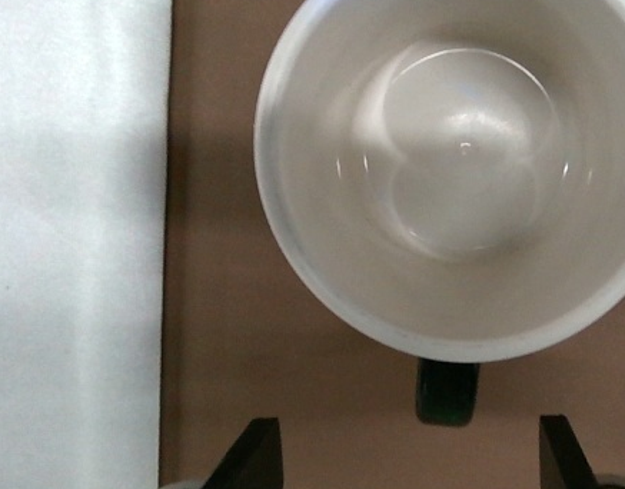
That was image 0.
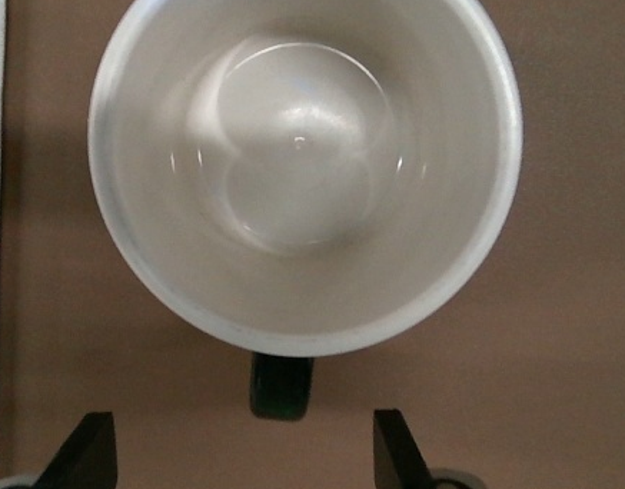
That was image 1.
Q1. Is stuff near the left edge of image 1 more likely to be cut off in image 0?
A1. no

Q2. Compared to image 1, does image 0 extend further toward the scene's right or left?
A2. left

